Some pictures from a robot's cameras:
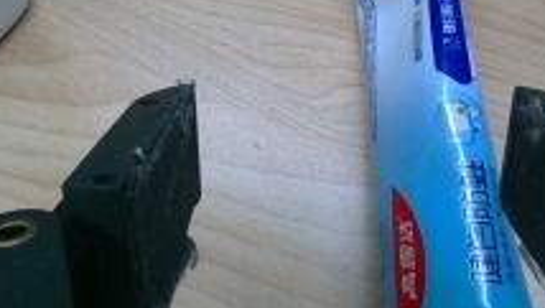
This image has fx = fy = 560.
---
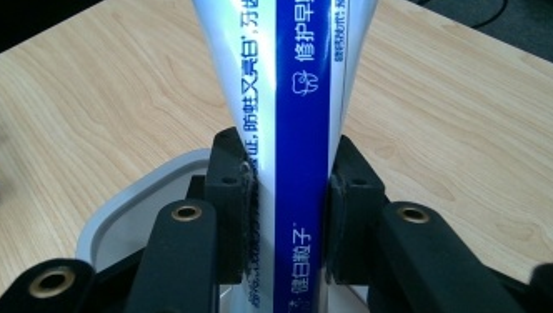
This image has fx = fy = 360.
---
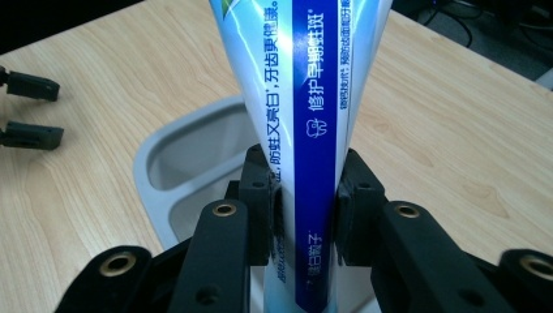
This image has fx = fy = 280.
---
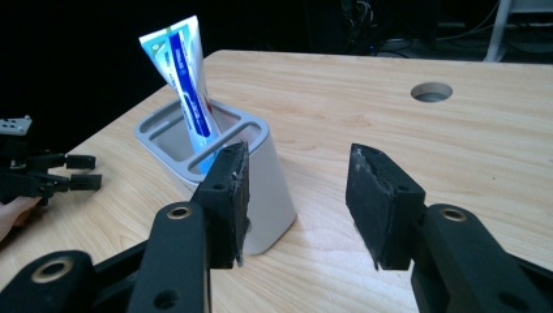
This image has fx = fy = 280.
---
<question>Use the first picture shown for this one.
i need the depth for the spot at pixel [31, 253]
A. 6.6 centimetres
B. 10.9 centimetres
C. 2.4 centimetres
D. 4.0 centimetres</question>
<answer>A.</answer>
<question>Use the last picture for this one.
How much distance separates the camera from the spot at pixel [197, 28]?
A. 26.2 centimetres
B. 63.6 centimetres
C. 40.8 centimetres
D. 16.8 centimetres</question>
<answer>A.</answer>
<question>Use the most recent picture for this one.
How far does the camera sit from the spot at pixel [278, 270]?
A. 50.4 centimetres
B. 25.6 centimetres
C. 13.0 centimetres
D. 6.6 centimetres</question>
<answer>B.</answer>
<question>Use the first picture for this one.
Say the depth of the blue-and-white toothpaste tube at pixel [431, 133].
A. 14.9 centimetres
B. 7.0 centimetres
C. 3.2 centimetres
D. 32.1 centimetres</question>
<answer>A.</answer>
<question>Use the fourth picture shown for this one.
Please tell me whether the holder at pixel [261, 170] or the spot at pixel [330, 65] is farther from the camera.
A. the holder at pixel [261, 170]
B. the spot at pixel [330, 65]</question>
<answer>B.</answer>
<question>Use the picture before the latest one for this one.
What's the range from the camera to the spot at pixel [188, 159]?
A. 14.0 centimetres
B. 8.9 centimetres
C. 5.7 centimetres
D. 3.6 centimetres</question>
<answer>A.</answer>
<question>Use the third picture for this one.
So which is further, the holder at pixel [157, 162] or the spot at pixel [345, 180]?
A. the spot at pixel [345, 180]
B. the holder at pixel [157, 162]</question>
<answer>B.</answer>
